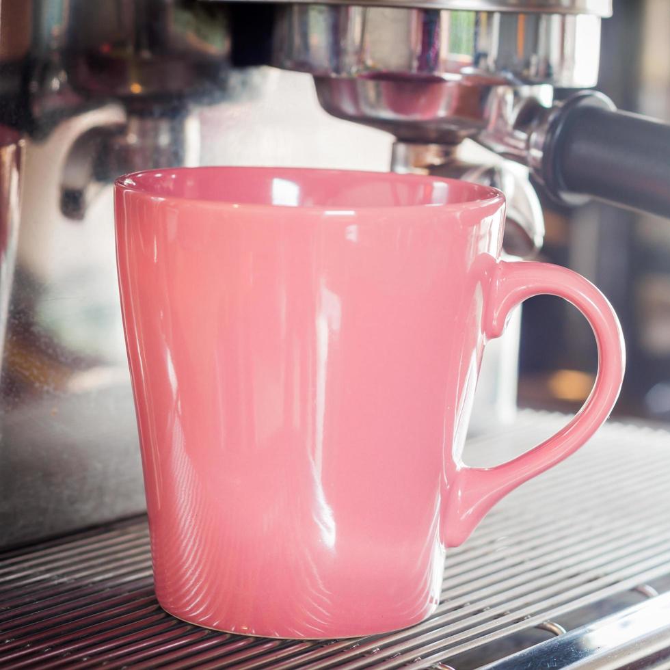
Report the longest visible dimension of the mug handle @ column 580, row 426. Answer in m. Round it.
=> close to 0.07 m
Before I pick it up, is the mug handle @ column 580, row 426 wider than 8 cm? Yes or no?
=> no
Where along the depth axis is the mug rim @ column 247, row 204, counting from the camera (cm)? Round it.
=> 38 cm or so.
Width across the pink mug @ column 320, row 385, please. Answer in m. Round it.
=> I'd put it at 0.10 m.
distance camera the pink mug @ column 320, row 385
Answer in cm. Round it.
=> About 39 cm.
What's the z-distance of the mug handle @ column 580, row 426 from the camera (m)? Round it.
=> Roughly 0.42 m.
